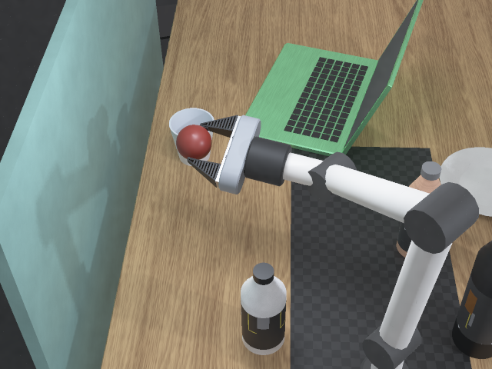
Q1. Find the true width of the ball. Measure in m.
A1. About 0.055 m.

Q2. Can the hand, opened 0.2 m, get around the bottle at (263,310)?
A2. Yes.

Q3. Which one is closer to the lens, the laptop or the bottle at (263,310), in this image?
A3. The bottle.

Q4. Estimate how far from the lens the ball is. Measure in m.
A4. About 1.130 m.

